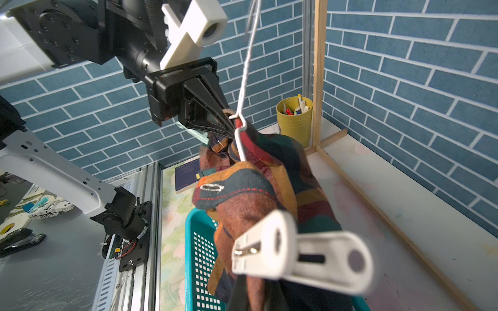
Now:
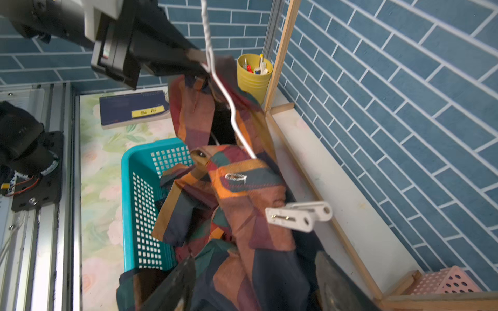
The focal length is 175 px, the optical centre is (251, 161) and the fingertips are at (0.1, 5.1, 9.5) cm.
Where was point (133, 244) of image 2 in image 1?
[192, 302]
